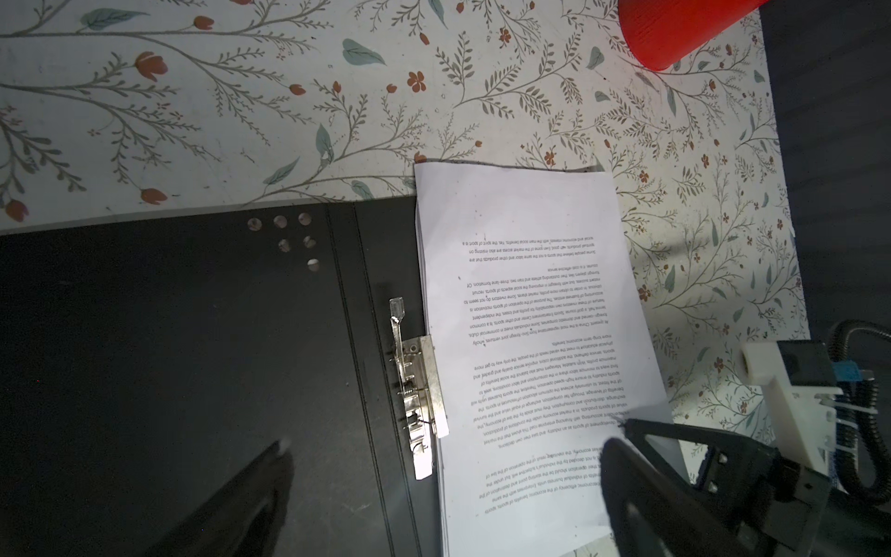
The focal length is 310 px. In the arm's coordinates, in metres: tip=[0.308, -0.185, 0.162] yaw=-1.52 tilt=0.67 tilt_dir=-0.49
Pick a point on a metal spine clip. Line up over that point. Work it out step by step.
Metal spine clip: at (413, 352)
Where the gripper would land: (367, 373)
Error right in the picture ≈ 0.031 m
Error up in the picture ≈ 0.013 m
Picture right, in the arm's axes = (cos(yaw), sin(yaw)) = (cos(-1.52), sin(-1.52)) = (0.051, -0.999)
Picture up, in the arm's axes = (-sin(yaw), cos(yaw)) = (0.999, 0.051)
Move = error right · picture right + error up · picture up = 0.031 · (0.051, -0.999) + 0.013 · (0.999, 0.051) = (0.015, -0.030) m
Target = tip + move = (0.308, -0.185) + (0.015, -0.030) = (0.323, -0.215) m
Length of the move = √(0.015² + (-0.030)²) = 0.034 m
Lined up to begin with (within 0.02 m)? 0.034 ≥ 0.02, so no
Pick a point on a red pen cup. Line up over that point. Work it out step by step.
Red pen cup: at (666, 28)
Where the gripper would land: (367, 373)
Error right in the picture ≈ 0.292 m
Error up in the picture ≈ 0.316 m
Picture right, in the arm's axes = (cos(yaw), sin(yaw)) = (cos(-1.52), sin(-1.52)) = (0.051, -0.999)
Picture up, in the arm's axes = (-sin(yaw), cos(yaw)) = (0.999, 0.051)
Move = error right · picture right + error up · picture up = 0.292 · (0.051, -0.999) + 0.316 · (0.999, 0.051) = (0.331, -0.276) m
Target = tip + move = (0.308, -0.185) + (0.331, -0.276) = (0.639, -0.461) m
Length of the move = √(0.331² + (-0.276)²) = 0.431 m
Lined up to begin with (within 0.02 m)? 0.431 ≥ 0.02, so no
